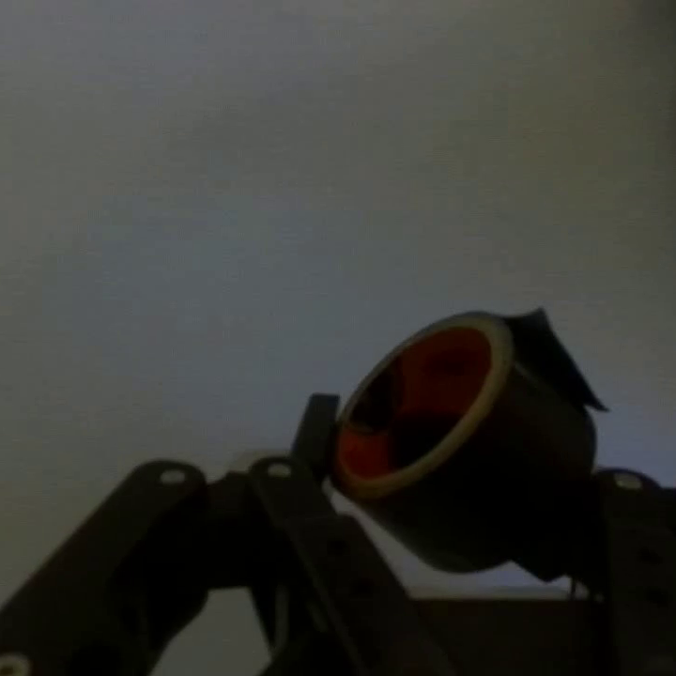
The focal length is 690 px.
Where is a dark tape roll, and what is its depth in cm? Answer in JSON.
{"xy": [463, 458], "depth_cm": 12.6}
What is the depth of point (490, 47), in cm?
25.3
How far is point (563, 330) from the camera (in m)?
0.241
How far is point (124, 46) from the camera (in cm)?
25.9
